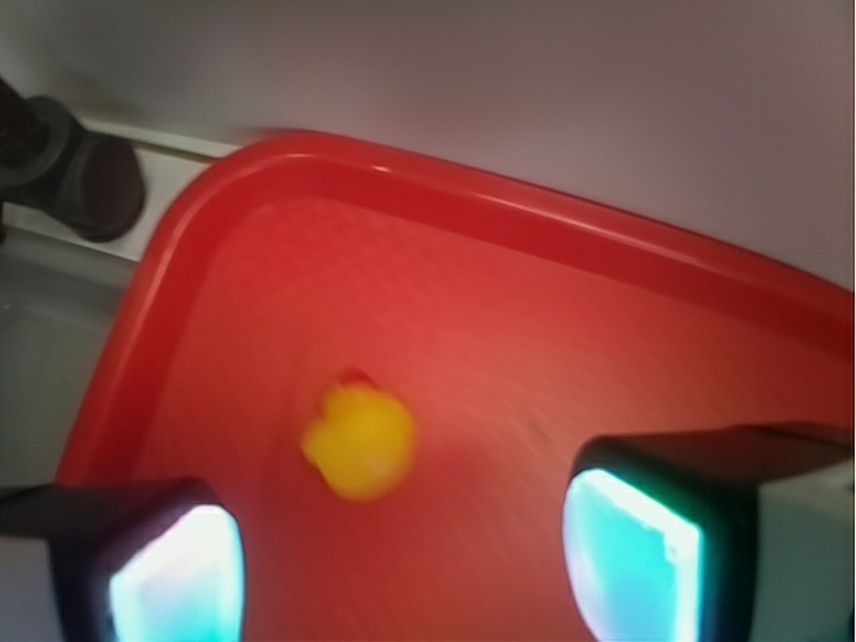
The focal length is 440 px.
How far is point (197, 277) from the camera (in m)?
0.162
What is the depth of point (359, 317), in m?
0.162
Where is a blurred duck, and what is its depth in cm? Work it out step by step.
Location: (357, 439)
Endpoints: (327, 485), (393, 395)
Size in the image = √((393 − 327)² + (485 − 395)²) = 112 px
Physical size ≈ 3.4 cm
Depth = focal length × physical size ÷ size in the image = 440 × 3.4 ÷ 112 = 13.4 cm
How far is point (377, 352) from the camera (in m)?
0.159
